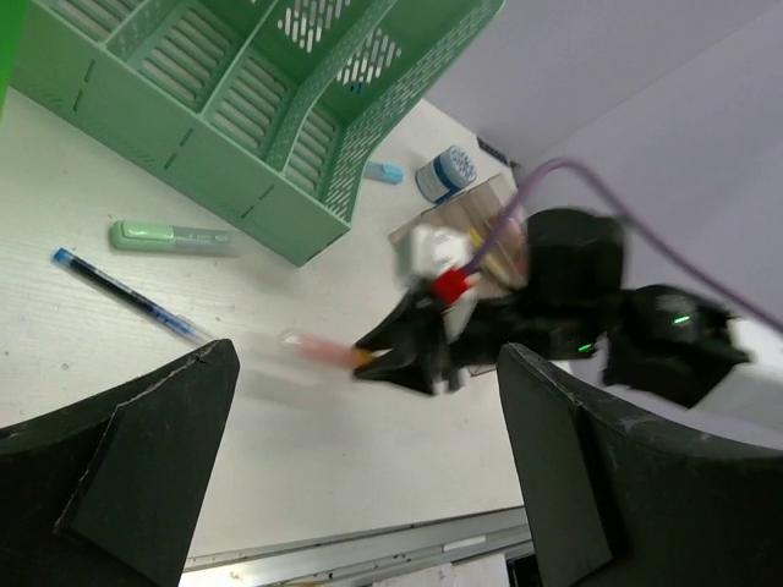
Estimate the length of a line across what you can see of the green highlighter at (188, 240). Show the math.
Actual size ≈ 11.5 cm
Endpoints: (110, 234), (238, 244)
Size in pixels = √((238 − 110)² + (244 − 234)²) = 128 px
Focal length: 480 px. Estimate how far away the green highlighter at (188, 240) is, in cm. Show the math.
Distance from the camera = focal length × actual size / size in pixels = 480 × 11.5 / 128 = 43.1 cm
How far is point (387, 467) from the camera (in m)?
0.495
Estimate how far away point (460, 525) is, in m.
0.535
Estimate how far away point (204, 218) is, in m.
0.461
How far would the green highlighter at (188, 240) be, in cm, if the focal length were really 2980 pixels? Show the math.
Distance from the camera = focal length × actual size / size in pixels = 2980 × 11.5 / 128 = 267.7 cm
